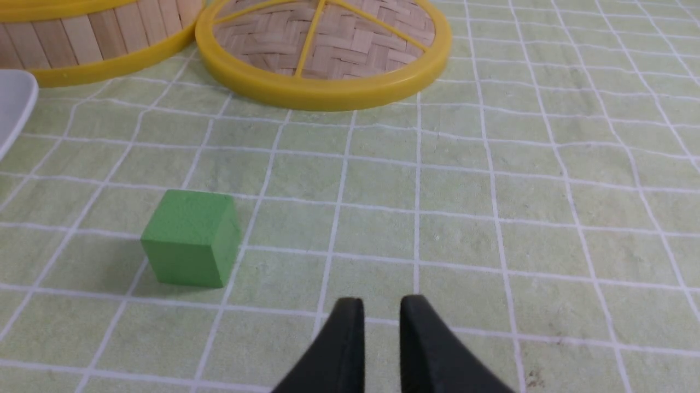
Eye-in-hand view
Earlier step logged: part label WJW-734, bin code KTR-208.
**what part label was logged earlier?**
The part label logged was WJW-734.

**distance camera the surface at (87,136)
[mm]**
The depth is 340 millimeters.

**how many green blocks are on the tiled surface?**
There is one green block on the tiled surface.

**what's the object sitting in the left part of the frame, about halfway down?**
It's a small green cube.

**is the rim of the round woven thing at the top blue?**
No, the rim of the round woven thing is yellow.

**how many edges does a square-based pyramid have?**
Eight edges

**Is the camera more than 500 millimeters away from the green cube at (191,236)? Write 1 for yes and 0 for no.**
0

